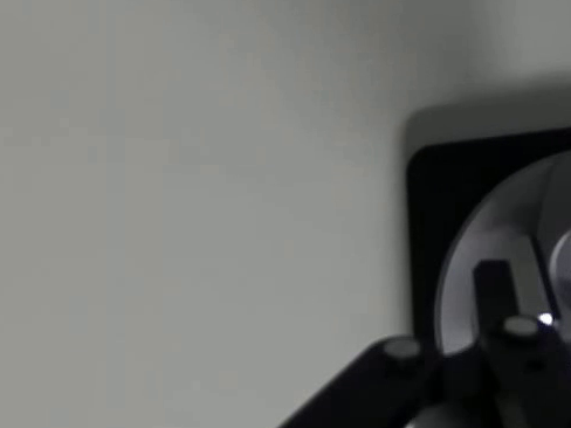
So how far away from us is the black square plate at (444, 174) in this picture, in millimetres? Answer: About 190 millimetres.
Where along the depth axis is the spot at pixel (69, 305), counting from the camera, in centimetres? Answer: About 23.3 centimetres.
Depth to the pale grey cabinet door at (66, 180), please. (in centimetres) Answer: About 24.1 centimetres.
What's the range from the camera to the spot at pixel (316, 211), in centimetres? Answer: About 20.7 centimetres.
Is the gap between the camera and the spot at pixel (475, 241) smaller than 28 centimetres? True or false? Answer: True.
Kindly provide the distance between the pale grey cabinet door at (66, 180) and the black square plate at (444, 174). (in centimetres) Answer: About 11.0 centimetres.
